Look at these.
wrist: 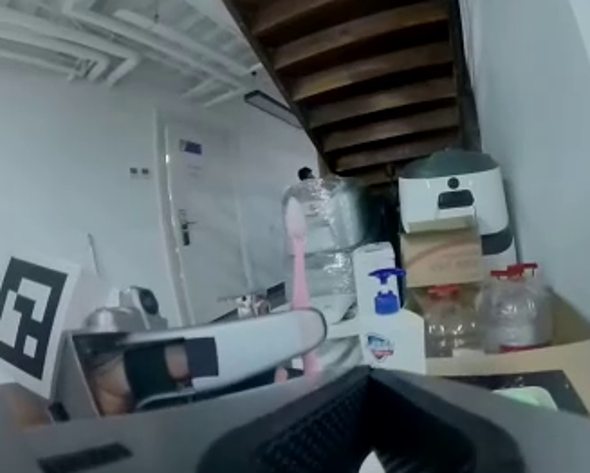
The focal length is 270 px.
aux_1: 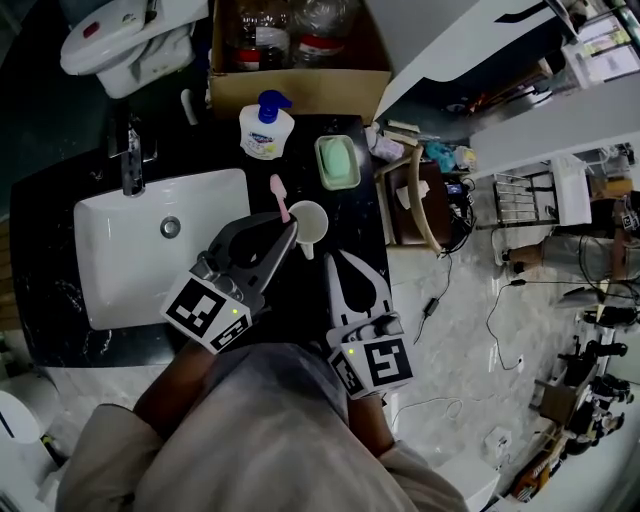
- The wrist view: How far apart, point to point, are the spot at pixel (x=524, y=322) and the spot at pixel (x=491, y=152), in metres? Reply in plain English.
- Approximately 1.31 m.
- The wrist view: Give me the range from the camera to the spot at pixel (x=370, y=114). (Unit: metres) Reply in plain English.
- Looks like 1.93 m.
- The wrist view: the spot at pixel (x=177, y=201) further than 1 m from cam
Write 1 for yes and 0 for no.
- 1
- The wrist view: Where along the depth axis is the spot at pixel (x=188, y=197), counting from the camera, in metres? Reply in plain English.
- Roughly 2.71 m.
